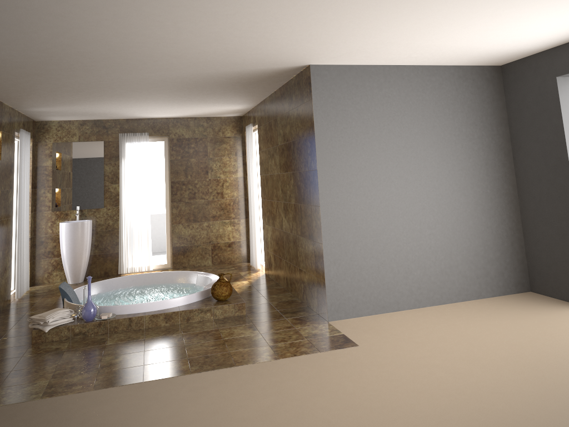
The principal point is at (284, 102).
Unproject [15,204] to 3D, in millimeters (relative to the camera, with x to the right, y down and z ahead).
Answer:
(-4017, 1511, 7165)

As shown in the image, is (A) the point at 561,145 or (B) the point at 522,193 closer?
(A) the point at 561,145

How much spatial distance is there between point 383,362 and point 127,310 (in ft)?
8.64

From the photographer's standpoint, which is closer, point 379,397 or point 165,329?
point 379,397

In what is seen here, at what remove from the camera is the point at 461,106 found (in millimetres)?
5329

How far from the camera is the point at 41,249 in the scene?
738 centimetres

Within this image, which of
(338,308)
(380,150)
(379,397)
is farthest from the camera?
(380,150)

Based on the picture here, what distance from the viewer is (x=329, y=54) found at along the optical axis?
15.0ft

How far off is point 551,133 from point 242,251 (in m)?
5.25

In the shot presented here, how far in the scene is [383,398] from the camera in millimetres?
2939

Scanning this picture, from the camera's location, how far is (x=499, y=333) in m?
3.96

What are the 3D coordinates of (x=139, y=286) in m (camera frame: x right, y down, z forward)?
(-1.91, 2.41, 6.33)

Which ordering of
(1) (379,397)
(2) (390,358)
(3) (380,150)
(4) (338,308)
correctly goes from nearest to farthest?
(1) (379,397) < (2) (390,358) < (4) (338,308) < (3) (380,150)

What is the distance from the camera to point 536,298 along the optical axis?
491 centimetres

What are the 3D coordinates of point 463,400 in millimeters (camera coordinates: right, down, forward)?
(1066, 1769, 2856)

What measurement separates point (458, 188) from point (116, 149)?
17.7 ft

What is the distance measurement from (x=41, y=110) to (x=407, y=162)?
498 cm

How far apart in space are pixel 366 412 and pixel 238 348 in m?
1.47

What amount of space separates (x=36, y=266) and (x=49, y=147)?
1.80 m

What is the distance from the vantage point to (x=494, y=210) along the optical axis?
5220mm

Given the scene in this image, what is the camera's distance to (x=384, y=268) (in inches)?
188

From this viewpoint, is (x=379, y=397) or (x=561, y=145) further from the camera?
(x=561, y=145)

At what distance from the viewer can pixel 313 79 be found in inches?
193
